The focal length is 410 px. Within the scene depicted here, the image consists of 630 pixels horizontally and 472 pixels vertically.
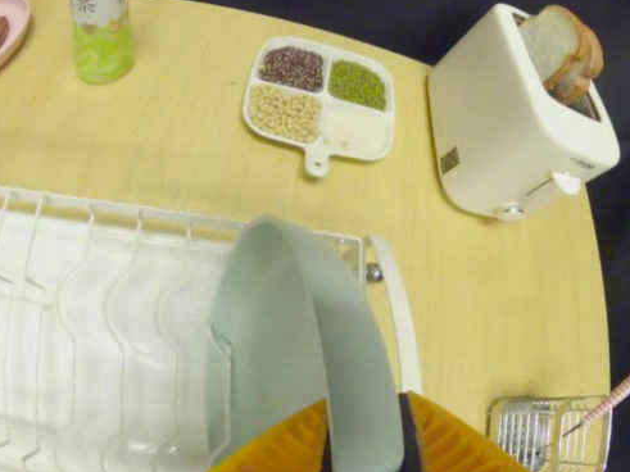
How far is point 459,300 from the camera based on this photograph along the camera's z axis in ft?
1.403

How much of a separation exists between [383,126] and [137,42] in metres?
0.328

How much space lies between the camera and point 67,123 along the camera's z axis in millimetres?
350

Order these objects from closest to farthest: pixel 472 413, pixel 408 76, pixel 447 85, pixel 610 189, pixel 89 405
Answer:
pixel 89 405 → pixel 472 413 → pixel 447 85 → pixel 408 76 → pixel 610 189

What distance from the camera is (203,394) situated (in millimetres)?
299

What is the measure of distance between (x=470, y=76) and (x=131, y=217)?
1.259 ft

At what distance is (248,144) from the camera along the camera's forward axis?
0.411 meters

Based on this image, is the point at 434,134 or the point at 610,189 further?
the point at 610,189

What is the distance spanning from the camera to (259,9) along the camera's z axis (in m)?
0.527

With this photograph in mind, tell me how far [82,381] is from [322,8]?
0.599m

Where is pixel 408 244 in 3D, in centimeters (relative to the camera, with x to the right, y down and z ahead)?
(10.0, 1.0, 43.6)

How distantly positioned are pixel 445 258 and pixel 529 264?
0.446 feet

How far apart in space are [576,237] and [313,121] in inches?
17.09

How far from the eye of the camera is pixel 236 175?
39.3 cm

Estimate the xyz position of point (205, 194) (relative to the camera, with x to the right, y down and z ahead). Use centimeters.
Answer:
(-10.2, -4.4, 37.3)

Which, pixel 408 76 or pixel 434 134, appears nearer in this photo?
pixel 434 134

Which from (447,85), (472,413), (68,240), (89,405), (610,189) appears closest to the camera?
(89,405)

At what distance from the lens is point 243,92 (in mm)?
437

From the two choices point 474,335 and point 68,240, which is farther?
point 474,335

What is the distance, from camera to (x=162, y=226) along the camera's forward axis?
13.64 inches

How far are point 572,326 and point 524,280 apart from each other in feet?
0.359

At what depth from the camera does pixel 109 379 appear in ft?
0.911

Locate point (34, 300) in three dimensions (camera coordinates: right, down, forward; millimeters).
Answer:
(-238, 60, 280)
